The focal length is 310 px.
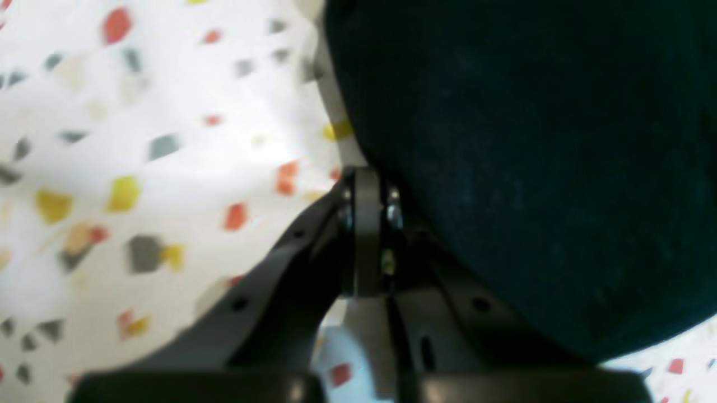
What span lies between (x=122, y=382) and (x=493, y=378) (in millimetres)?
47

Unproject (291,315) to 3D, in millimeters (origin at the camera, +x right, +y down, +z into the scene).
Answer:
(-18, 27, 73)

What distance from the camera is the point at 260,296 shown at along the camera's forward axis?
0.07 m

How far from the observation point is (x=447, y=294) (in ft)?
0.22

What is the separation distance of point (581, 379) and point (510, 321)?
0.072ft

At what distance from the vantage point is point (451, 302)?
0.07m

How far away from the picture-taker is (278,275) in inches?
2.83

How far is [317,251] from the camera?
83mm

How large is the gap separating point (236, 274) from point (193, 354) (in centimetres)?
6.6

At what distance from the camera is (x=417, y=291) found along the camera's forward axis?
0.08 m

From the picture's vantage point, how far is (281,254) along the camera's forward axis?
0.260ft

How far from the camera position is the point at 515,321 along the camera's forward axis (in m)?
0.06

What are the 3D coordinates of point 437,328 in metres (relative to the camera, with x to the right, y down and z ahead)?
(0.017, 0.029, 0.071)
